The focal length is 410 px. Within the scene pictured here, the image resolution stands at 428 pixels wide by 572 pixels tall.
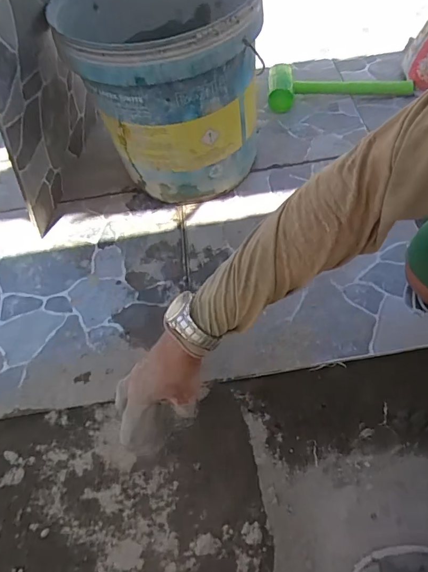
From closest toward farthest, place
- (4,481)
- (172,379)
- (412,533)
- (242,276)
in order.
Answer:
(242,276) → (172,379) → (412,533) → (4,481)

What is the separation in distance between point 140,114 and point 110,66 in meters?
0.087

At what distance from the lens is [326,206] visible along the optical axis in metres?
0.358

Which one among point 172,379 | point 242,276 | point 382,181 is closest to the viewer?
point 382,181

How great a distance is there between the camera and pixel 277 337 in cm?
62.1

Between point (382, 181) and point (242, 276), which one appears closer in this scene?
point (382, 181)

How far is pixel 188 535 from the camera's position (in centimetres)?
52.3

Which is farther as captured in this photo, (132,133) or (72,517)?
(132,133)

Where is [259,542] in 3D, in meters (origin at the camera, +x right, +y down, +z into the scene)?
(0.054, 0.294, 0.508)

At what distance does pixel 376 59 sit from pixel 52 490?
1040 millimetres

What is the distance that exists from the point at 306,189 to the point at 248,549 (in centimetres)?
41.6

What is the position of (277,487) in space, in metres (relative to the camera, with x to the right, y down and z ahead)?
(0.082, 0.251, 0.543)

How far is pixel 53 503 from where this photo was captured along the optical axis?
564 mm

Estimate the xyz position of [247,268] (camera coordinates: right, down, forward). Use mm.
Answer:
(33, -18, 399)

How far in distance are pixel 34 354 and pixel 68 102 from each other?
0.454 meters

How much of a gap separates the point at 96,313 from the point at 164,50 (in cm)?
40.9

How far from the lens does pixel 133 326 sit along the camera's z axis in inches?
26.36

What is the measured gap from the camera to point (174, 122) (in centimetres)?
60.4

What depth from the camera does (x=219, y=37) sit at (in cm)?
50.6

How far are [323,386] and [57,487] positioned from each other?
0.374 meters

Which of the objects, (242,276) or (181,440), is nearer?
(242,276)

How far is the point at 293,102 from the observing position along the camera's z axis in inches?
33.60

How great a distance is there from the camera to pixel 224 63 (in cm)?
53.8
